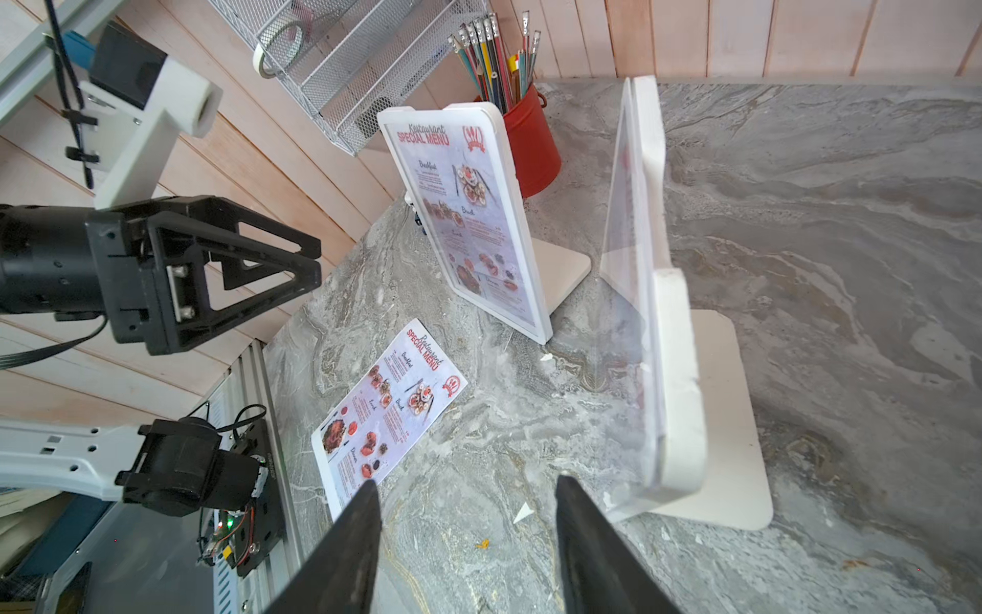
The remaining forward travel before the fingers are even with the menu holder at (506, 271) is 23.9 cm.
The fingertips would draw even with the Dim Sum Inn menu at (414, 382) after a forward move of 28.0 cm.
Along the gripper's pointing direction, the menu sheet at (445, 152) lies ahead of the fingertips by 23.9 cm.
The left/right gap between the gripper fingers and the menu sheet at (445, 152) measures 2.4 cm to the left.
To center on the menu holder at (506, 271), the arm must translate right.
Relative to where the jaws point in the wrist view, the menu sheet at (445, 152) is 6.5 cm up.
